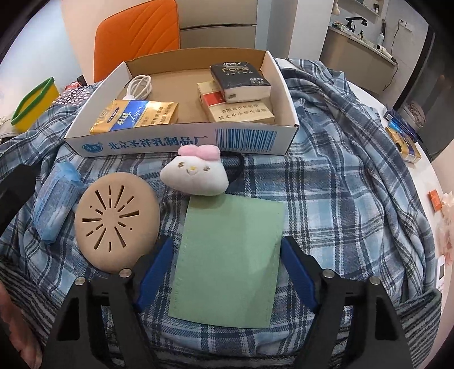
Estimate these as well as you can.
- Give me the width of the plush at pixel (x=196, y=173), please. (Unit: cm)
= 4.4
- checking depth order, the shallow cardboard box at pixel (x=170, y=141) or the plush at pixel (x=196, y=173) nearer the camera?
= plush
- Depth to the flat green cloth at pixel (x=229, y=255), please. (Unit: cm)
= 11.0
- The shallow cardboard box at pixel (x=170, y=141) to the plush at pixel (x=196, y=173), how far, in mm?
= 53
